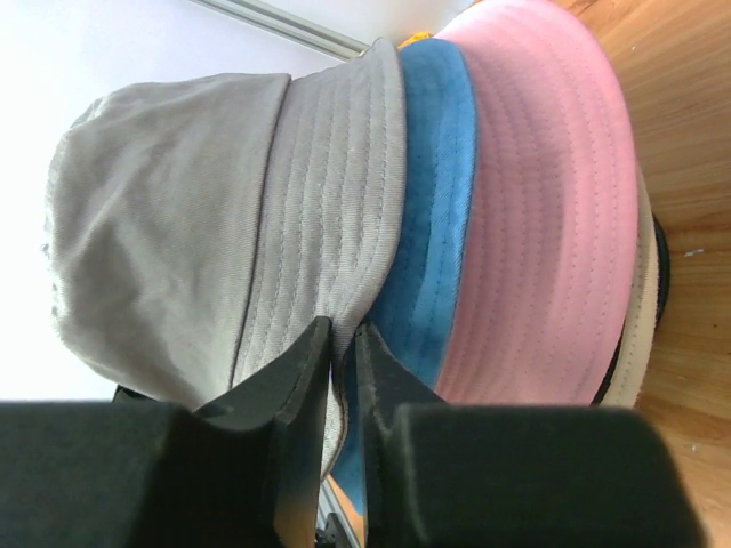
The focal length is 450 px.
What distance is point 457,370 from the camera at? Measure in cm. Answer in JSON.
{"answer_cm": 15.6}
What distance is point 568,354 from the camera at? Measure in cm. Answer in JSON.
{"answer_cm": 15.4}
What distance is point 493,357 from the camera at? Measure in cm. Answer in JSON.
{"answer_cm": 15.7}
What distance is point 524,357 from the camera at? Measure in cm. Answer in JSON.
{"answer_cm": 15.6}
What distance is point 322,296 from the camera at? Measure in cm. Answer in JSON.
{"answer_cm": 14.7}
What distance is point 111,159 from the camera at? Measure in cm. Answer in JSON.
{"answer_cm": 16.8}
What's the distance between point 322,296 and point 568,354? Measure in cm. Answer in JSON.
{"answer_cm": 8.8}
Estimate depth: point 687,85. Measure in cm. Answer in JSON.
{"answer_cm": 25.8}
